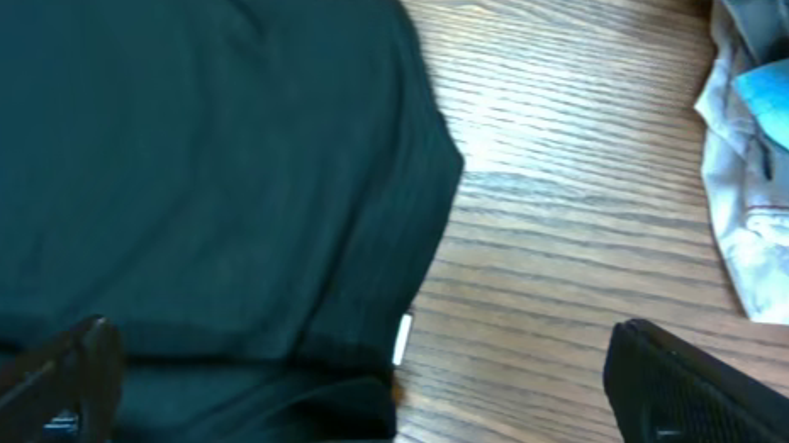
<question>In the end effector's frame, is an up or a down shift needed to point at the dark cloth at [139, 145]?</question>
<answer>Down.</answer>
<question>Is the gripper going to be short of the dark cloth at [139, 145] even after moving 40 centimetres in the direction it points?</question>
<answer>No.</answer>
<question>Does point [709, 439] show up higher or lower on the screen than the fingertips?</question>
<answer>Lower.</answer>
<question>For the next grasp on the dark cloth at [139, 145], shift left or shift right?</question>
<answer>left</answer>
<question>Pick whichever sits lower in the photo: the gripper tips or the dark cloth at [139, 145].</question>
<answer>The gripper tips.</answer>
